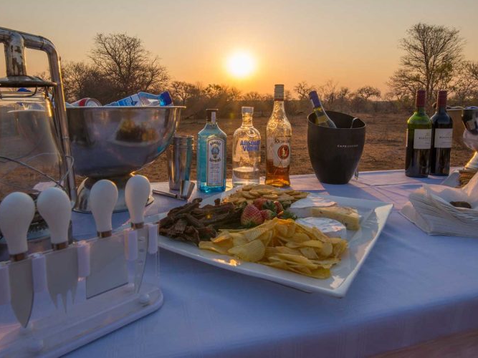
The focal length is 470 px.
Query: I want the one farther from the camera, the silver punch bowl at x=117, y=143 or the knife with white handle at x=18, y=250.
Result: the silver punch bowl
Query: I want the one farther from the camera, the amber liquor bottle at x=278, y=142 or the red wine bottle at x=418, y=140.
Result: the red wine bottle
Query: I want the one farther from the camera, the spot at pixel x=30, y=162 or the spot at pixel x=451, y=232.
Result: the spot at pixel x=451, y=232
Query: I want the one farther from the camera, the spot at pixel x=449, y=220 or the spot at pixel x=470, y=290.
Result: the spot at pixel x=449, y=220
